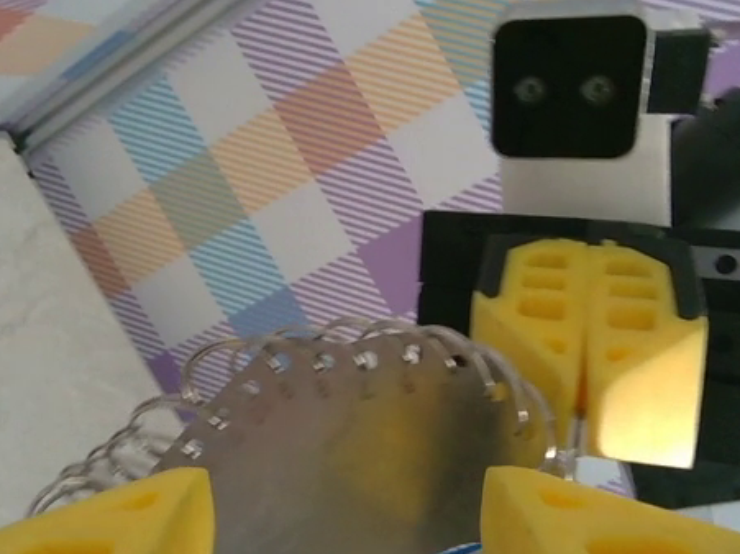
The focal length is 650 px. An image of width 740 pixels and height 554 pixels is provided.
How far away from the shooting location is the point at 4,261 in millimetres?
578

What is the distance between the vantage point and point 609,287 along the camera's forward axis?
15.5cm

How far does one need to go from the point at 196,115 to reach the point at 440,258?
553 mm

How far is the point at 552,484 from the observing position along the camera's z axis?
8.4 cm

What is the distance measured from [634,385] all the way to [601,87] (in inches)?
3.49

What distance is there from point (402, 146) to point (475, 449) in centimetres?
55.8

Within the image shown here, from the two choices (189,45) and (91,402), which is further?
(189,45)

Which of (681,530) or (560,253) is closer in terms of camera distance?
(681,530)

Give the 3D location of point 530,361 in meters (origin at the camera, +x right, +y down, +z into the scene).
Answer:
(0.033, 0.017, 0.135)

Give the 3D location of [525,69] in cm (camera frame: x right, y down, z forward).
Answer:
(4.3, -5.7, 17.8)

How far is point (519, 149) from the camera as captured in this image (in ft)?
0.624

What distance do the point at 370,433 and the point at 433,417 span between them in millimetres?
13

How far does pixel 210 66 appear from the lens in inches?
26.35

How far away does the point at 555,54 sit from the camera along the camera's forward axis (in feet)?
0.573

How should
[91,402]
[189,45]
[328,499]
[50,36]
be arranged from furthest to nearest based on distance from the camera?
[189,45], [91,402], [50,36], [328,499]

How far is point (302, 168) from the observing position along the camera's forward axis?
26.81 inches

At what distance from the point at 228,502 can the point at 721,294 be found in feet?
0.510

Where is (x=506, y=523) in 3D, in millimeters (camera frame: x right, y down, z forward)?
(17, 31, 83)

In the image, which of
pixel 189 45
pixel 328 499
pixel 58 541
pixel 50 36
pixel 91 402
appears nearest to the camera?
pixel 58 541

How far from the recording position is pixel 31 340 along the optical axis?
22.32 inches

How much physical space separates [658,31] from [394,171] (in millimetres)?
494

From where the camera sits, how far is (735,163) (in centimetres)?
24.4

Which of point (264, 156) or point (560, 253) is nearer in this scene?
point (560, 253)
